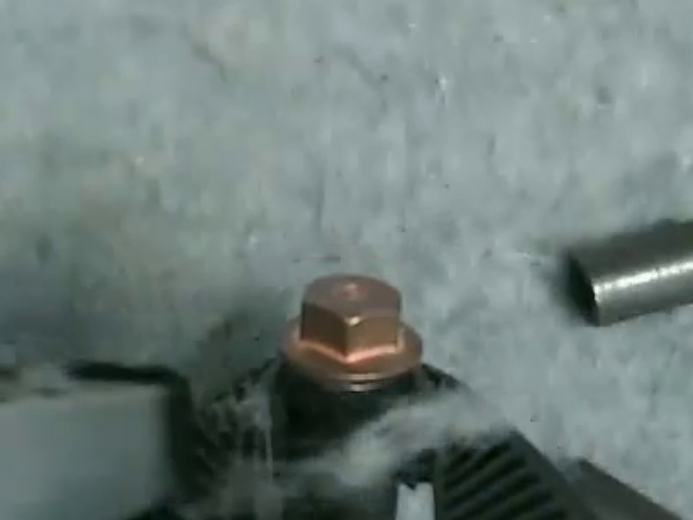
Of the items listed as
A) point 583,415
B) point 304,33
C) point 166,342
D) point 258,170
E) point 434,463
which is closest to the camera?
point 434,463

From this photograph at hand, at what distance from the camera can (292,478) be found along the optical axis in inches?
4.25

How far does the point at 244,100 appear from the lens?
0.225m

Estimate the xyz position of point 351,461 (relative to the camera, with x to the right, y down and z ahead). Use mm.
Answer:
(1, 27, 105)

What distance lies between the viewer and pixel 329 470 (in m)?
0.106

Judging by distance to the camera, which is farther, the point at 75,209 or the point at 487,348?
the point at 75,209

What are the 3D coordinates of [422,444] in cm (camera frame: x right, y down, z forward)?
(1.1, 2.5, 10.5)

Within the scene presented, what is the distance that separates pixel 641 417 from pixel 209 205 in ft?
0.395

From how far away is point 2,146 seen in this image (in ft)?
0.754

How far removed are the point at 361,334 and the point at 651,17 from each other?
0.532 ft

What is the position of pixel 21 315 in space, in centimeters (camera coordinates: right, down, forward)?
(-8.2, 1.4, 20.0)

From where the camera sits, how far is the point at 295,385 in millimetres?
107

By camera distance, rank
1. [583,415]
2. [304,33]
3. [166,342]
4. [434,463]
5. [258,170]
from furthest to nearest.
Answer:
[304,33] → [258,170] → [166,342] → [583,415] → [434,463]

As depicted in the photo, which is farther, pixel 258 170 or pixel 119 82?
pixel 119 82

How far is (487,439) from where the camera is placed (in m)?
0.103

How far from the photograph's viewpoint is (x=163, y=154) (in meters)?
0.220

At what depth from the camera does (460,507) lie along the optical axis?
9.4 centimetres

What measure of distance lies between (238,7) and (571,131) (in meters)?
0.115

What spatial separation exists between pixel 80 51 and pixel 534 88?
0.142 m

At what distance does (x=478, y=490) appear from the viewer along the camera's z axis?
96mm

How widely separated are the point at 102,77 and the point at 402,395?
0.174 meters

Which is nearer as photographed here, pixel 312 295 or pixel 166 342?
pixel 312 295
